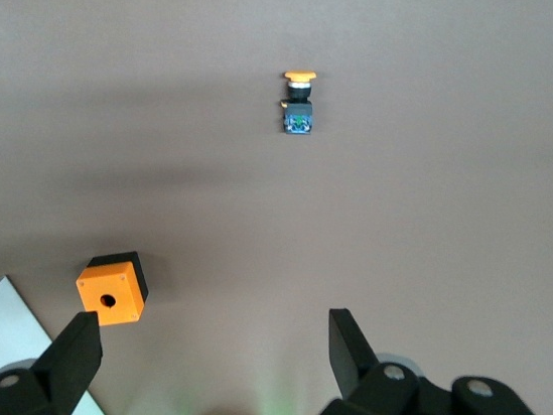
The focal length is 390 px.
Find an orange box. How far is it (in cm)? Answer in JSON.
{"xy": [113, 289], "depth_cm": 53.2}
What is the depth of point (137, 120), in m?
0.52
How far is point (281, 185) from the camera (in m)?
0.55
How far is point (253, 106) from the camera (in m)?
0.51
